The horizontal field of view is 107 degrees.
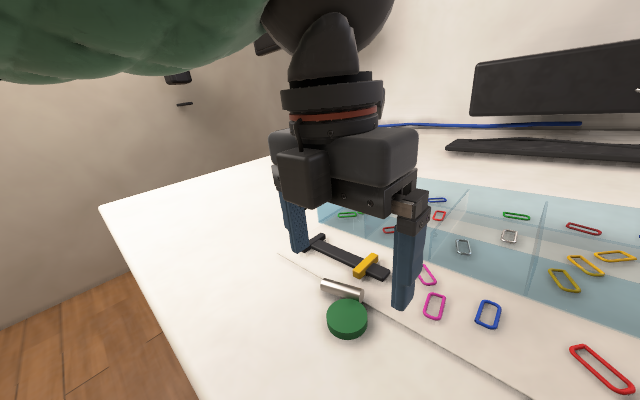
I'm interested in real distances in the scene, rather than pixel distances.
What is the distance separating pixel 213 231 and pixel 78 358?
1243 mm

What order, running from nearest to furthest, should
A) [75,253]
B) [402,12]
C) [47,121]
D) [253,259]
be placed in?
[253,259] < [402,12] < [47,121] < [75,253]

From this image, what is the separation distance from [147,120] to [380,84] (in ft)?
6.153

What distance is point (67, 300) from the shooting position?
144.2 cm

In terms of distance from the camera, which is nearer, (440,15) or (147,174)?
(440,15)

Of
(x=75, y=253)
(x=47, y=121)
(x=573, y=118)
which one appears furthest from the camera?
(x=75, y=253)

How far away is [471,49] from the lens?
41.00 inches

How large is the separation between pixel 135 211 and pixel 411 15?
1.399 metres

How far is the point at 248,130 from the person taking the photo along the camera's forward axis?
81.95 inches

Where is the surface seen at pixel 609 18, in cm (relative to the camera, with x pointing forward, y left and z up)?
(77.9, -94.2, 59.1)

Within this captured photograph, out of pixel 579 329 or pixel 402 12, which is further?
pixel 402 12

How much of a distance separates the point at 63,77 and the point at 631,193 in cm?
79.1

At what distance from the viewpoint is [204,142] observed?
1.837 metres

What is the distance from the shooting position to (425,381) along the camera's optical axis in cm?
20.0

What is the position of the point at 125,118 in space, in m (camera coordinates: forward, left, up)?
(1.473, 1.197, 0.502)

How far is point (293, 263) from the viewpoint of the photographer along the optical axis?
1.187ft

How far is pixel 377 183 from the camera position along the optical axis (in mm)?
139

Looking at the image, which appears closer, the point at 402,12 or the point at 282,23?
the point at 282,23

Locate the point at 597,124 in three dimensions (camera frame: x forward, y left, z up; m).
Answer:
(0.876, -1.016, 0.276)

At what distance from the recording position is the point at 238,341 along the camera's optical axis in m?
0.252

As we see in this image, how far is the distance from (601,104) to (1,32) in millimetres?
1105

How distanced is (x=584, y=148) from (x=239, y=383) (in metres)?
0.913

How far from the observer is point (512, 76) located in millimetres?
773
